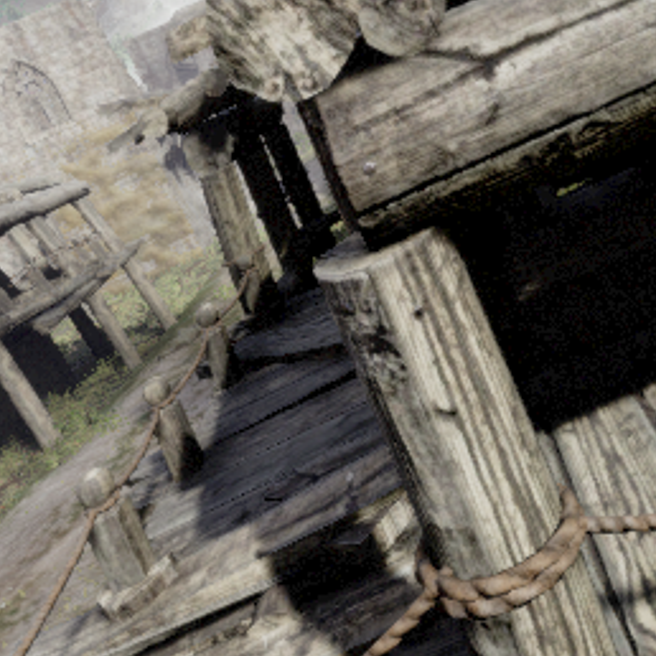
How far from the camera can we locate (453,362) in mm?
2336

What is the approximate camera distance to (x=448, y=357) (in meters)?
2.33

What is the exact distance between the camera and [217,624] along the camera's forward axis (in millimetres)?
4898

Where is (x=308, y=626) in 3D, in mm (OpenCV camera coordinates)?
(-43, 1390, 4437)

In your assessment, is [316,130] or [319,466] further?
[319,466]

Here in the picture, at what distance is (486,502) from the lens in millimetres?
2386

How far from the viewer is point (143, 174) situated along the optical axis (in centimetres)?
3337

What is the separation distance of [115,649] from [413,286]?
346 cm

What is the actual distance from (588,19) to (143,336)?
81.9 feet

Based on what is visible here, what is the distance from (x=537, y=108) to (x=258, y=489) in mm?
4133

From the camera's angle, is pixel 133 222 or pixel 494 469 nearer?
pixel 494 469

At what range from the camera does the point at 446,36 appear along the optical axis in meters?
2.17

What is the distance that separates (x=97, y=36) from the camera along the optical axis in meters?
32.6

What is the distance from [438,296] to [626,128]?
2.36ft

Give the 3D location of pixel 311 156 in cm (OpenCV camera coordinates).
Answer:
(-83, -979, 4560)

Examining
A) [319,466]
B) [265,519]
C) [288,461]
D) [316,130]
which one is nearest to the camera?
[316,130]

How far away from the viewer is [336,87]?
7.33ft

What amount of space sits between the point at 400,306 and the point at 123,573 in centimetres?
343

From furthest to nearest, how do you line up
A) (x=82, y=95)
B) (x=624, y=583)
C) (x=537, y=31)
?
(x=82, y=95)
(x=624, y=583)
(x=537, y=31)

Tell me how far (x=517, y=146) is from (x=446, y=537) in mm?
1131

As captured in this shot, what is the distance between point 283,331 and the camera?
27.8 ft

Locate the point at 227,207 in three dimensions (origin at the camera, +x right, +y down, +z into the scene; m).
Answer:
(-1.07, -1.39, 9.25)

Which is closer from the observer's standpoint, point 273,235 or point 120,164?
point 273,235
